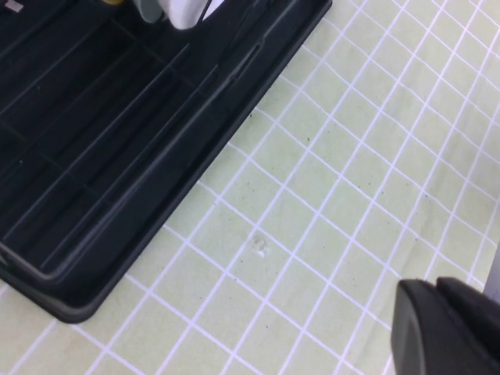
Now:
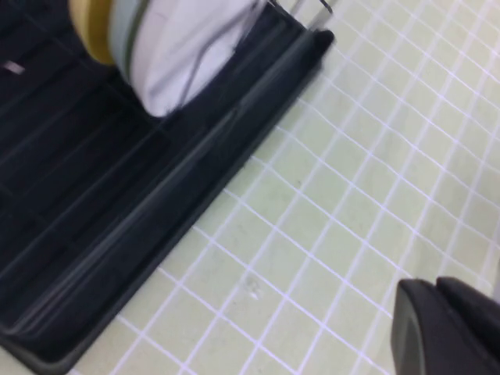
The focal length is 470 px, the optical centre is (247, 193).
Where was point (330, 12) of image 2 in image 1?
out of view
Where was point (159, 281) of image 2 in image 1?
[166, 239]
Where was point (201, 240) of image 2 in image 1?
[208, 197]
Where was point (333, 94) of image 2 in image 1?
[344, 46]
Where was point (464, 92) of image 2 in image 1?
[477, 47]
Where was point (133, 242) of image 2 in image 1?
[140, 199]
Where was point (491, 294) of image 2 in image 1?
[493, 255]
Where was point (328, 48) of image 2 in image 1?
out of view
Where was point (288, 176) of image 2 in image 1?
[297, 132]
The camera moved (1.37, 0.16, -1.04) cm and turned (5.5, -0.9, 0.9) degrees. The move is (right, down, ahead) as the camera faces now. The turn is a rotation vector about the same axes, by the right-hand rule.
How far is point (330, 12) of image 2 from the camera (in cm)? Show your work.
Match in image 1: out of view, so can't triangulate
Depth by eye: about 56.9 cm
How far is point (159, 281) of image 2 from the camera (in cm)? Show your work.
Match in image 1: (166, 239)
Lens distortion: small
Corrected for the turn = (166, 239) rotated by (-5.5, 0.9, -0.9) degrees = (174, 286)
Shift in x = 174 - 159 = 15 px
Pixels from centre = 174 - 247 = -73 px
Depth = (focal length * move right - pixels from centre * move ahead) / shift = (470 * 1.37 - (-73) * (-1.04)) / 15 = (643.9 - 75.92) / 15 = 567.98 / 15 = 37.9 cm
